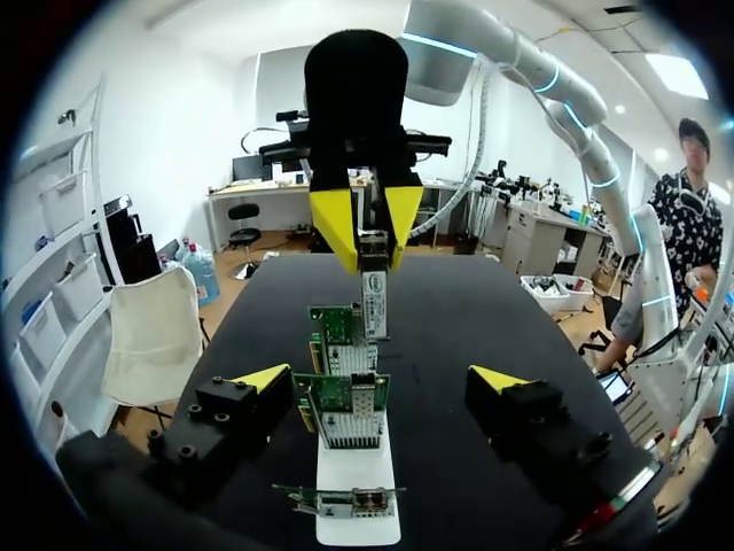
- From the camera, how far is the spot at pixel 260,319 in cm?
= 41.1
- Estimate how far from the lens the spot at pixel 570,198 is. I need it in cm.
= 213.3
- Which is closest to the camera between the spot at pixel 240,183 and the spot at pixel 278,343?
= spot at pixel 278,343
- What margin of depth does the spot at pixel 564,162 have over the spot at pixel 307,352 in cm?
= 186.5
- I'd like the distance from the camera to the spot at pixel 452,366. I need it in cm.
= 33.8
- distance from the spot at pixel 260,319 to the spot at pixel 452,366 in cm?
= 34.5
